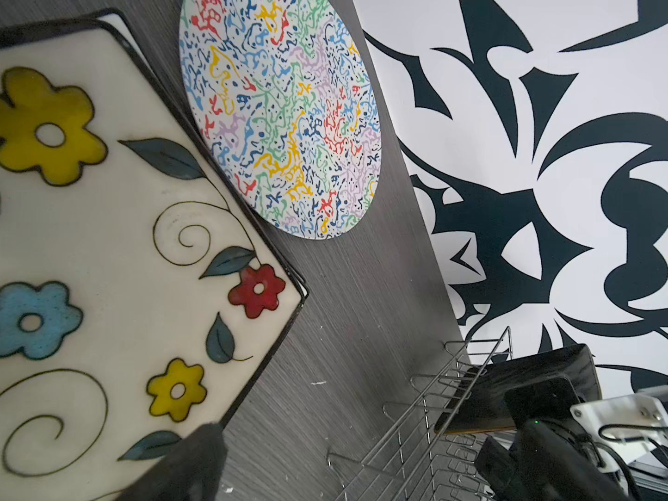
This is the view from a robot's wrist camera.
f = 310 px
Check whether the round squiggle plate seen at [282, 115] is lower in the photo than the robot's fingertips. no
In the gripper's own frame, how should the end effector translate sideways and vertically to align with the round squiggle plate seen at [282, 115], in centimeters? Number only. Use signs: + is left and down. +7.9, -7.4
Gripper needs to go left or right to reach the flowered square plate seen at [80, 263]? left
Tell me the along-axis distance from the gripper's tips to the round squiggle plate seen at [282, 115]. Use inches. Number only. 10.8
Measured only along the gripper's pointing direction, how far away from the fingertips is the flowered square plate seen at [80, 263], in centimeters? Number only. 8.6
